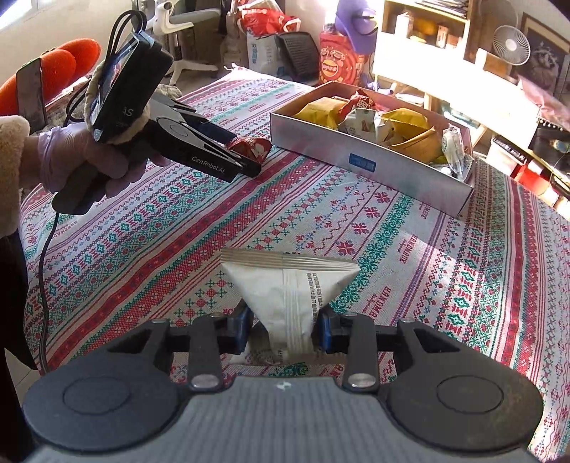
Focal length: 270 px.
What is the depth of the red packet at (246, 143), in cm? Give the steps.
True size ≈ 4.4 cm
Edge pixels: (234, 138), (268, 154)
Apparent size = √((268 - 234)² + (154 - 138)²) = 38 px
Depth = focal length × true size / apparent size = 270 × 4.4 / 38 = 31.3 cm
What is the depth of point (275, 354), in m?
0.109
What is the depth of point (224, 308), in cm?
19.0
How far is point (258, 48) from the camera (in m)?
1.267
